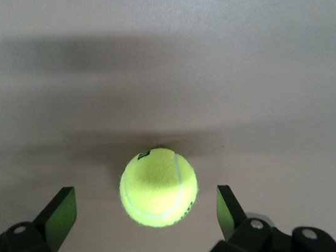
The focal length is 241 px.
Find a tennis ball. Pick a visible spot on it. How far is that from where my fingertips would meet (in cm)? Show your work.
Where the fingertips would meet: pixel (146, 191), depth ~ 16.4 cm
Tennis ball: pixel (158, 186), depth ~ 18.5 cm
Ahead = object depth - fingertip depth = 18.5 - 16.4 = 2.1 cm
Right of the fingertips ~ 0.7 cm
Down from the fingertips ~ 0.4 cm
Total distance = sqrt(ahead**2 + right**2 + down**2) = sqrt(2.1**2 + 0.7**2 + 0.4**2) = 2.2 cm
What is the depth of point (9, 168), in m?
0.23
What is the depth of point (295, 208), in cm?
26.2
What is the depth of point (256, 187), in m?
0.25
